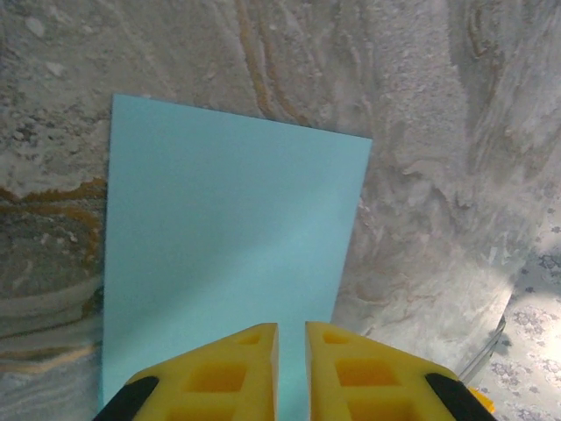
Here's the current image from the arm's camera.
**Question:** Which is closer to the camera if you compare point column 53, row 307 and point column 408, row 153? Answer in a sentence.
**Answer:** Point column 53, row 307 is closer.

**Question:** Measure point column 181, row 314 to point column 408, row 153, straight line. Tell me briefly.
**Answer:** Around 12.4cm, point to point.

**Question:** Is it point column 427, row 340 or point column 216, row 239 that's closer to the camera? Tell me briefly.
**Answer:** Should be point column 216, row 239.

